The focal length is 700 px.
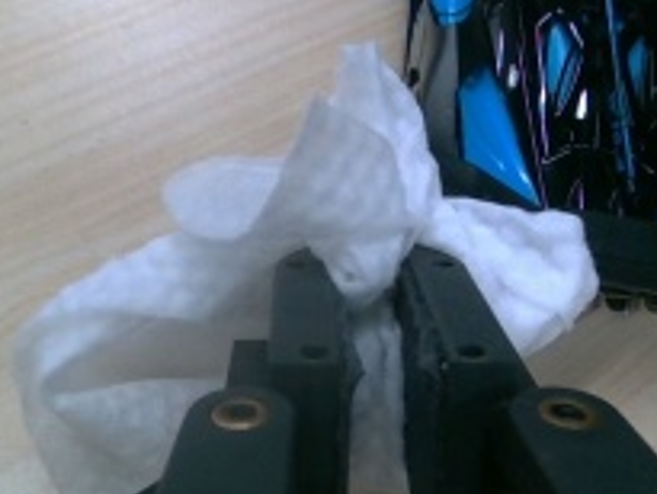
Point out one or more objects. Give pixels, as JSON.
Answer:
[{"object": "white wipe", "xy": [261, 274]}]

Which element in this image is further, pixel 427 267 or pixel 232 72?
pixel 232 72

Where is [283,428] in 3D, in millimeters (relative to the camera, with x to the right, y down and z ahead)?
(-4, 17, 65)

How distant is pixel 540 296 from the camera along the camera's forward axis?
8.8cm

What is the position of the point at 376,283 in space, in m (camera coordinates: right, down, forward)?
(0.006, 0.005, 0.090)

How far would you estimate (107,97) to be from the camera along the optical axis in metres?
0.153

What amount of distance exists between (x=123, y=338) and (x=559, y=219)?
0.060 metres

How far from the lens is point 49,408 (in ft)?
0.310

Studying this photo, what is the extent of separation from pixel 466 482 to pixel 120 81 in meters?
0.122

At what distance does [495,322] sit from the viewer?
77 mm

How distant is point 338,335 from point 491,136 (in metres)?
0.060

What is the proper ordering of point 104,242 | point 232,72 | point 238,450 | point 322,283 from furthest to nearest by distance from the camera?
1. point 232,72
2. point 104,242
3. point 322,283
4. point 238,450

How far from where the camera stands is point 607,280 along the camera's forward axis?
0.332ft

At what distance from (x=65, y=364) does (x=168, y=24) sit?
10.2 centimetres

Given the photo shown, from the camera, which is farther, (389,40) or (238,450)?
(389,40)

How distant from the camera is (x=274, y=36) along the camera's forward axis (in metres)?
0.168

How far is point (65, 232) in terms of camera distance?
13.5 cm

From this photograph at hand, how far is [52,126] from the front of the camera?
148mm
